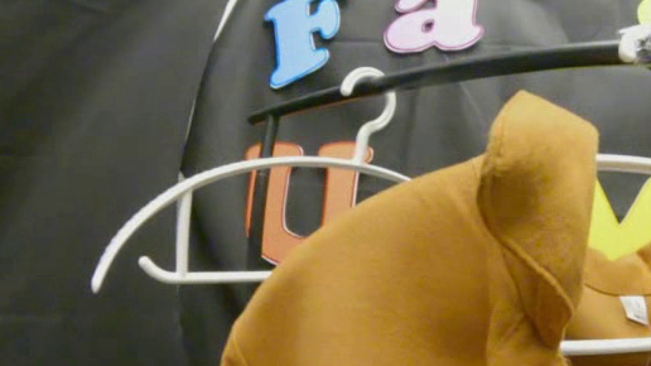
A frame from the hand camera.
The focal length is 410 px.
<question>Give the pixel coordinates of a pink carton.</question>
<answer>no pink carton in view</answer>
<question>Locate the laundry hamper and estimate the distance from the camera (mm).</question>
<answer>no laundry hamper in view</answer>
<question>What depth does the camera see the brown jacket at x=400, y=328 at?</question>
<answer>around 133 millimeters</answer>
